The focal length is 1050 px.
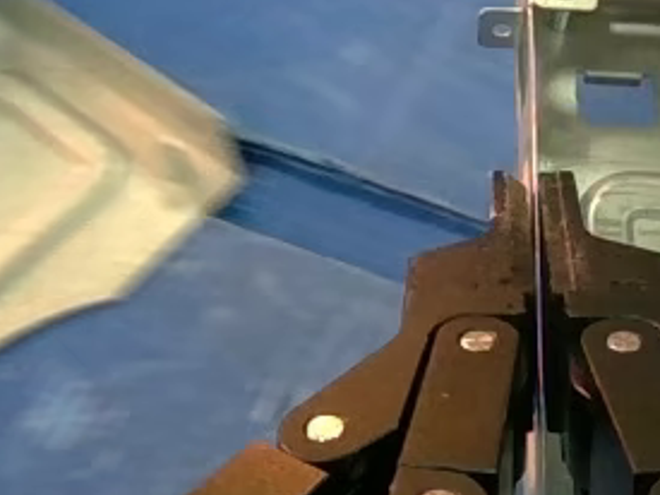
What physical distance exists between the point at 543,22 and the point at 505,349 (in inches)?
3.35

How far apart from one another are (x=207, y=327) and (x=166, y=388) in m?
0.014

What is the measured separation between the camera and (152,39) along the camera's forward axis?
256 mm

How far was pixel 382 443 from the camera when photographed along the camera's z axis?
0.329ft

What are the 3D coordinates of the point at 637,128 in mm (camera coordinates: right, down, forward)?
(55, -21, 181)

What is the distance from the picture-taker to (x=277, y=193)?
0.230 metres

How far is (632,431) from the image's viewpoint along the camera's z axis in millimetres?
96

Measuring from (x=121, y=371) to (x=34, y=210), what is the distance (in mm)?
45

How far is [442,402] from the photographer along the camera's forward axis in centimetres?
10.3

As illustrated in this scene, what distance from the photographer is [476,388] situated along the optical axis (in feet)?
0.341

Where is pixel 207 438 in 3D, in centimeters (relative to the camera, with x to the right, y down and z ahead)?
(-2.2, 3.6, 20.4)

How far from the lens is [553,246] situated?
0.136 metres

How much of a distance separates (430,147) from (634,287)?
11.0cm

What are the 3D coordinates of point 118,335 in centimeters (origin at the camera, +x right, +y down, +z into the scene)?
(-4.1, 1.7, 21.7)

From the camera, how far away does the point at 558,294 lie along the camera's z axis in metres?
0.125

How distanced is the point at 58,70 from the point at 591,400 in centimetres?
17.8

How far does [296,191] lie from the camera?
230mm
